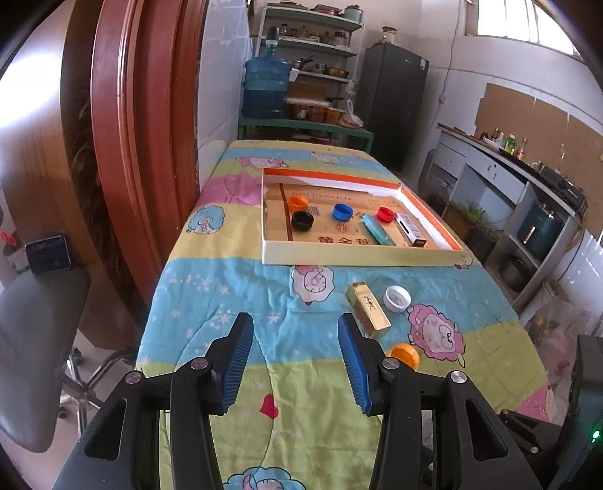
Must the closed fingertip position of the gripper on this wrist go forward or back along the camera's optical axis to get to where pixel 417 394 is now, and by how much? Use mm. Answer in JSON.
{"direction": "back", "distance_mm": 73}

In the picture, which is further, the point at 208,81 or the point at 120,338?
the point at 120,338

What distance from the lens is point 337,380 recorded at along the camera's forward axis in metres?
0.17

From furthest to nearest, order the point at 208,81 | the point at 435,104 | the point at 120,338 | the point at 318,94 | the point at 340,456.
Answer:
the point at 435,104
the point at 318,94
the point at 120,338
the point at 208,81
the point at 340,456

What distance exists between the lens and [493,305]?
25.7cm

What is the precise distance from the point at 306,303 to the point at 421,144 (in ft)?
8.75

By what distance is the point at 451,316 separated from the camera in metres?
0.23

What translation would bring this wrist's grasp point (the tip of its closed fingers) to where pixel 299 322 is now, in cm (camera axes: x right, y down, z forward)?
(0.3, 2.4, 7.9)

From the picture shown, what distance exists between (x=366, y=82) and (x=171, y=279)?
256.0cm

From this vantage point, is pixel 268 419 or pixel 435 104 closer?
pixel 268 419

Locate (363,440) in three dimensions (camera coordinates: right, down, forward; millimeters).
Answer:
(50, 137, 131)

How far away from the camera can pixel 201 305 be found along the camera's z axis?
206 millimetres

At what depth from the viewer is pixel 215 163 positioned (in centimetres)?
49.4

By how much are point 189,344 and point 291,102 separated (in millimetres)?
1377

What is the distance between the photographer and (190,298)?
0.689 ft

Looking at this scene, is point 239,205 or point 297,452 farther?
point 239,205

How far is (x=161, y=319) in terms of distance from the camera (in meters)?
0.18

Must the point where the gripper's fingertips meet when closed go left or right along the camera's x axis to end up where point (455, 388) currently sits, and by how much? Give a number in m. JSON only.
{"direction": "right", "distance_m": 0.054}

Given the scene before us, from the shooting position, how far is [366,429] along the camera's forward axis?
13.8 centimetres

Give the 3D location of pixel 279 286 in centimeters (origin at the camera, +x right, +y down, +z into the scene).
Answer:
(-1.8, 2.8, 23.8)

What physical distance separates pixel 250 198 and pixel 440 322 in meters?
0.33

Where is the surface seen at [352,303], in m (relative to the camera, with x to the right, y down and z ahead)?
(0.056, 0.046, 0.230)

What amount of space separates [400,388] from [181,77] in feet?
1.17

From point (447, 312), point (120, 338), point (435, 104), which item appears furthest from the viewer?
point (435, 104)

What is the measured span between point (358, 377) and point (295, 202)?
31.2cm

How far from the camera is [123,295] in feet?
1.37

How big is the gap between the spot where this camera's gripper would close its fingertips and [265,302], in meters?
0.10
